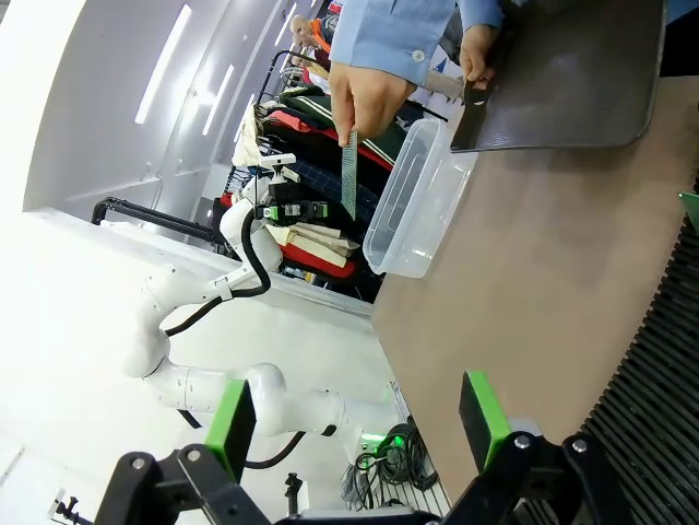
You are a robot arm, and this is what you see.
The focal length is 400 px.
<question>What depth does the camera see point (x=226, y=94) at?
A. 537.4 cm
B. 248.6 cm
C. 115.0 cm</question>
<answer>A. 537.4 cm</answer>
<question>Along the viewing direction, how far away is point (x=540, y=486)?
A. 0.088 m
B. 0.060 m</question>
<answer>A. 0.088 m</answer>
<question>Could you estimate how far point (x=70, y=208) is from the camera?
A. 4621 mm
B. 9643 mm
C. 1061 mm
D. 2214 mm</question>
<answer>D. 2214 mm</answer>
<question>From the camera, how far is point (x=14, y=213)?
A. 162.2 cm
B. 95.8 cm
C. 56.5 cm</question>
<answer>A. 162.2 cm</answer>
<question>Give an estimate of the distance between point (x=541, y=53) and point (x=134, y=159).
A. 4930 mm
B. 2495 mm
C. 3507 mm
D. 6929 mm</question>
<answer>C. 3507 mm</answer>
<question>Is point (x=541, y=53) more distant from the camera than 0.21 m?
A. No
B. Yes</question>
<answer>B. Yes</answer>
